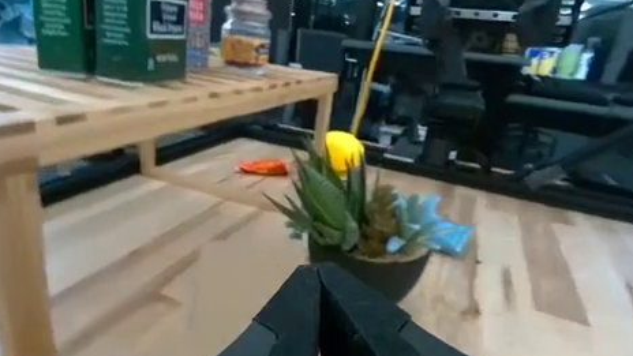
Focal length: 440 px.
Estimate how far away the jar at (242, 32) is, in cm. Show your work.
Actual size: about 4.0 cm
Edges: (223, 30), (270, 36)
Size in pixels = sqrt((270 - 223)^2 + (36 - 30)^2) = 47 px
Distance = focal length * actual size / size in pixels = 440 * 4.0 / 47 = 37.4 cm
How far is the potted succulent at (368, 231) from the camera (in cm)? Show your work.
Actual size: about 12.2 cm
Edges: (293, 182), (423, 267)
Size in pixels = sqrt((423 - 293)^2 + (267 - 182)^2) = 155 px
Distance = focal length * actual size / size in pixels = 440 * 12.2 / 155 = 34.6 cm
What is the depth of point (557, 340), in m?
0.355
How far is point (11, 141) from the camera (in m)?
0.164
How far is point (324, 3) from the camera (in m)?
3.206
